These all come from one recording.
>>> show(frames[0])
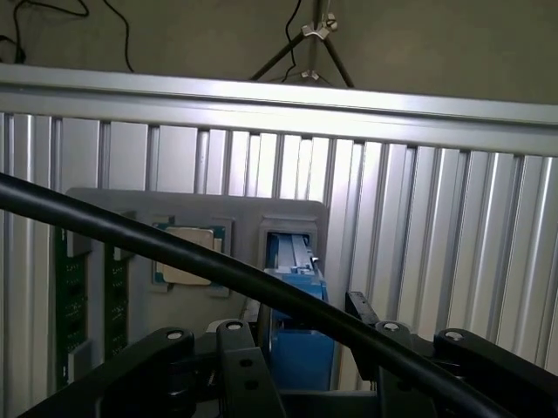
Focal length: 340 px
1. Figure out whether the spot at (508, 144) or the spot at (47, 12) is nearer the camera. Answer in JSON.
{"answer": "spot at (508, 144)"}
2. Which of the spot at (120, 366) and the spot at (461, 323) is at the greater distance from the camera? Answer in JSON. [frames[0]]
{"answer": "spot at (461, 323)"}
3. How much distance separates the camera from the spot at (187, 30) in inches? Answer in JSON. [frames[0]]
{"answer_in": 42.6}
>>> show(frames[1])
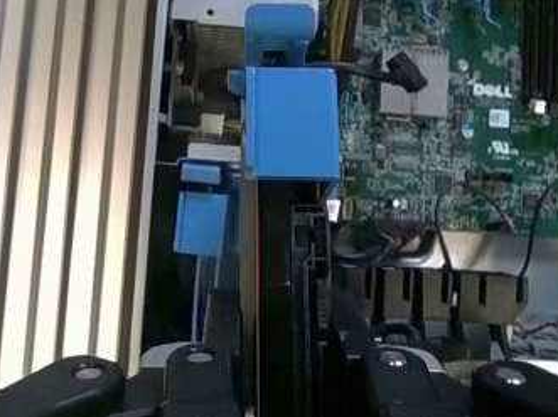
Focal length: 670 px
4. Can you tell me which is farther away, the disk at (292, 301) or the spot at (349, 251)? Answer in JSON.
{"answer": "spot at (349, 251)"}
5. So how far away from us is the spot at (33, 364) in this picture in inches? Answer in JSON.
{"answer_in": 17.1}
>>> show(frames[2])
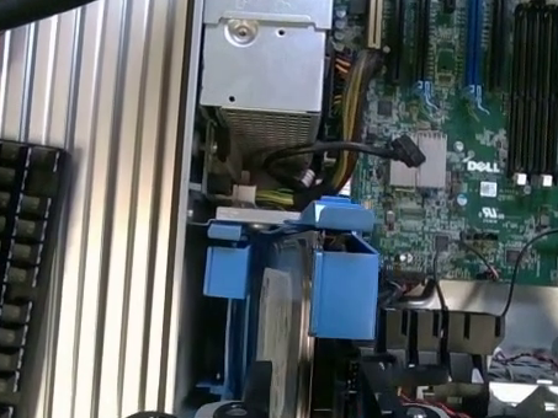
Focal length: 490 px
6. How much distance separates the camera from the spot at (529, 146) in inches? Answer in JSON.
{"answer_in": 15.2}
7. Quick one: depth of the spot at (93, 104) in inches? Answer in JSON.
{"answer_in": 16.5}
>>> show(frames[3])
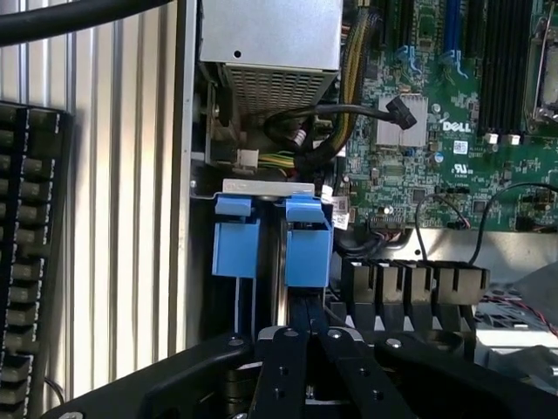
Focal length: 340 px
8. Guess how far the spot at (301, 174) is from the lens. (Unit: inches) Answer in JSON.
{"answer_in": 9.4}
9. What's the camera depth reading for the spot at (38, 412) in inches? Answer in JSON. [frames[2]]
{"answer_in": 15.6}
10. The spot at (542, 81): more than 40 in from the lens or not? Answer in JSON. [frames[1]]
{"answer": false}
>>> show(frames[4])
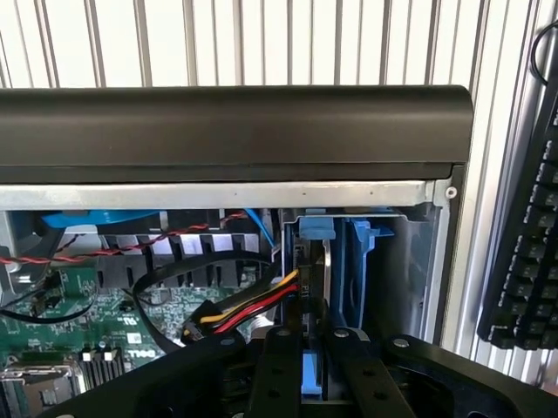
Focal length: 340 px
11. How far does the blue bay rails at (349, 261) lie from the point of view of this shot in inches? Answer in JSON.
{"answer_in": 8.2}
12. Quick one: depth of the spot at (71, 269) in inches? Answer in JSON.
{"answer_in": 12.3}
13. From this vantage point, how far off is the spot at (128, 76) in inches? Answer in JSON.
{"answer_in": 11.4}
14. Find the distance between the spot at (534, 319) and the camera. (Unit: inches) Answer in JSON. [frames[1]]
{"answer_in": 18.0}
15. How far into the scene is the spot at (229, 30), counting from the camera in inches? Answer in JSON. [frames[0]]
{"answer_in": 42.4}
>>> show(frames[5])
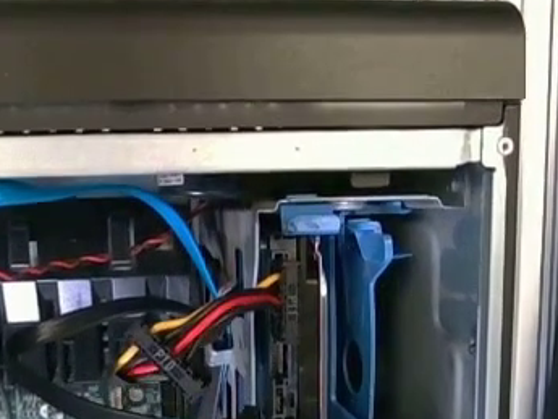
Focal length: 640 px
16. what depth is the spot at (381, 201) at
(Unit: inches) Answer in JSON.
{"answer_in": 8.1}
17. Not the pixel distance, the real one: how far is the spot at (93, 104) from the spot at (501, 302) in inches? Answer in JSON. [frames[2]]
{"answer_in": 14.9}
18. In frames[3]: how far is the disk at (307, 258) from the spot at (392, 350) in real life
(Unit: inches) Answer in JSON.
{"answer_in": 2.8}
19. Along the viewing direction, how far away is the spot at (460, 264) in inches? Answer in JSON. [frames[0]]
{"answer_in": 10.4}
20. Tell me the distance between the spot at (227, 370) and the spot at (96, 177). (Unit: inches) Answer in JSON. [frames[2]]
{"answer_in": 8.9}
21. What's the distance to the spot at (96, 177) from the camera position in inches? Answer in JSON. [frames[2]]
{"answer_in": 16.3}
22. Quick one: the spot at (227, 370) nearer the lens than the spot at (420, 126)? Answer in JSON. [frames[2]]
{"answer": true}
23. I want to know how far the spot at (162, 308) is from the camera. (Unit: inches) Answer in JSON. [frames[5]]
{"answer_in": 8.9}
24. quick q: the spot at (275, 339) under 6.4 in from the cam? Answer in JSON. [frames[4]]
{"answer": true}
